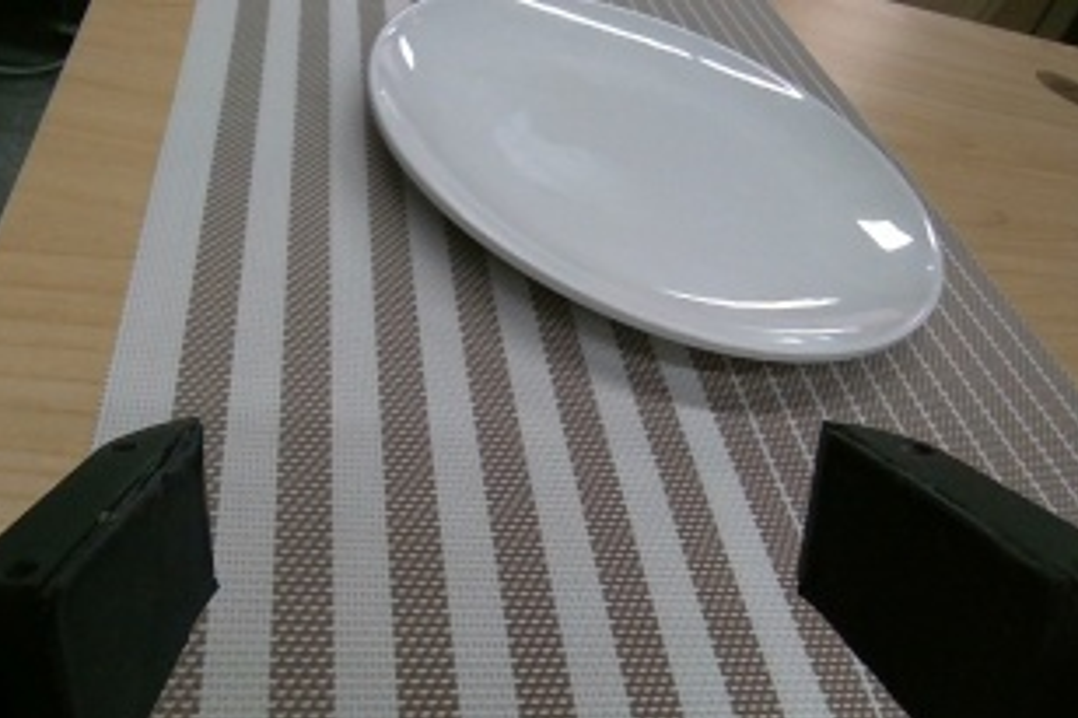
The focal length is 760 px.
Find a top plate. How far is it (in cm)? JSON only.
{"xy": [635, 162], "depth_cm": 27.0}
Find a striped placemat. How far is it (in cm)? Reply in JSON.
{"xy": [509, 656], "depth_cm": 14.5}
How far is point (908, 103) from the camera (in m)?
0.388
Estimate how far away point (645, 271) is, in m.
0.228
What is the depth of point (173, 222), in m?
0.197
